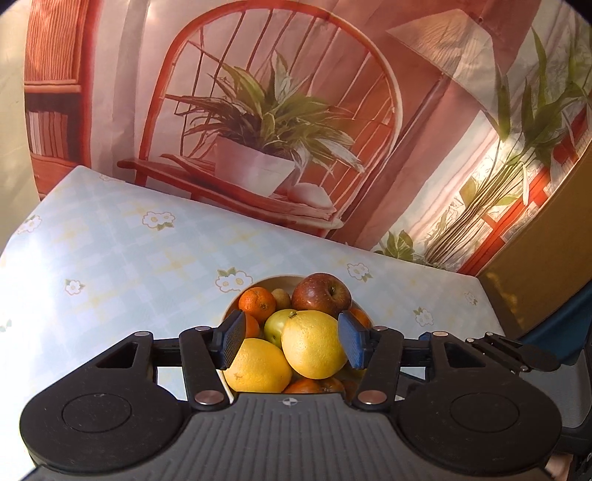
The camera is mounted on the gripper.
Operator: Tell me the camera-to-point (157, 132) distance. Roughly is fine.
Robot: That's 40 cm.
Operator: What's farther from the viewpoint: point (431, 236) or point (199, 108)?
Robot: That's point (431, 236).
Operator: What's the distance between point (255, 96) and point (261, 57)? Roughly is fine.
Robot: Roughly 6 cm.
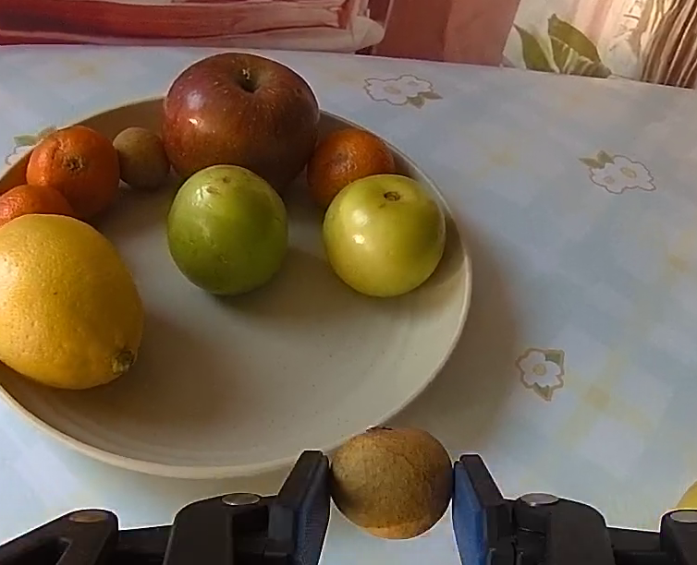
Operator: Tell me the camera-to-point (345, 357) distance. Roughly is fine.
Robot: That's 25 cm.
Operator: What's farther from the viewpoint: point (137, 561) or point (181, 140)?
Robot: That's point (181, 140).
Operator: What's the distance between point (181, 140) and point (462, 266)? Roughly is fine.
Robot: Roughly 12 cm.
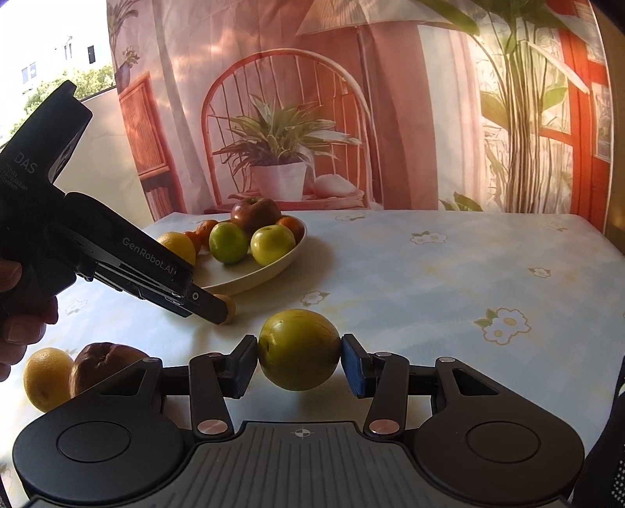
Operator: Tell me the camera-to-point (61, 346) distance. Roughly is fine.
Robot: That's 25 cm.
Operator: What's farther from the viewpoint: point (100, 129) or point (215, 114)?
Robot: That's point (100, 129).
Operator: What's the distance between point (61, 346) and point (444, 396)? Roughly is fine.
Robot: Roughly 37 cm.
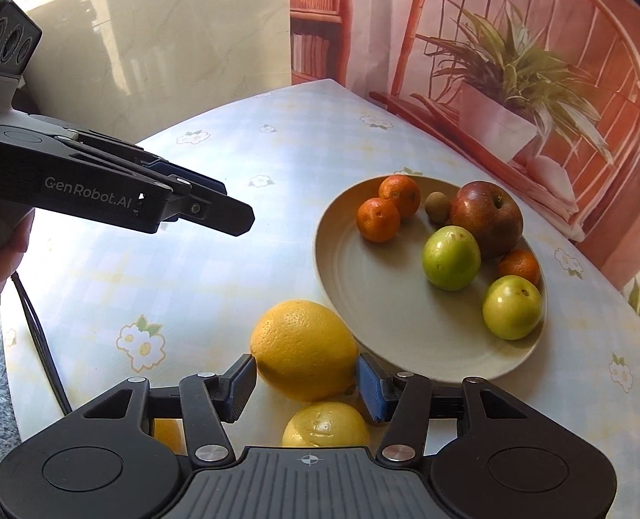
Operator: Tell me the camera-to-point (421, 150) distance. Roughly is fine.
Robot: That's 38 cm.
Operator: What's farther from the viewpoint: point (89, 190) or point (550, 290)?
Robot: That's point (550, 290).
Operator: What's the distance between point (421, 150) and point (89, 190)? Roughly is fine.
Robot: Roughly 37 cm.
